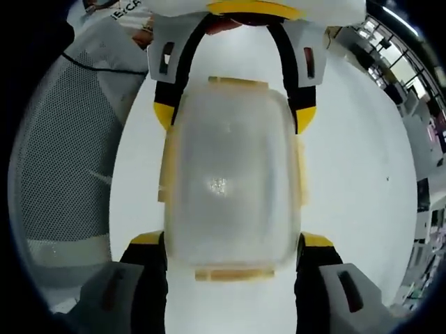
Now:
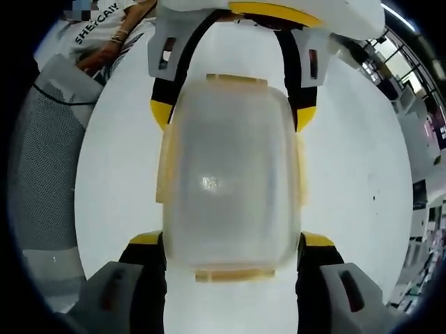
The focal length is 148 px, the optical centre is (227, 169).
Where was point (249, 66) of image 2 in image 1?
hidden
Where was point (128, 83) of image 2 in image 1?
hidden
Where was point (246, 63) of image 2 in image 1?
hidden
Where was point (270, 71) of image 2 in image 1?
hidden
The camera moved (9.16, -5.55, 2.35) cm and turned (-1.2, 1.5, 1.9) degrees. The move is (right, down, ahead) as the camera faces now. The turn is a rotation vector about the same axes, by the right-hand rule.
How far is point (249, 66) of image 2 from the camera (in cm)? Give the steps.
In image 1: hidden, so can't triangulate
Depth by eye ≈ 22.5 cm
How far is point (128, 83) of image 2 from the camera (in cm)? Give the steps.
In image 1: hidden, so can't triangulate
Depth by eye ≈ 19.4 cm
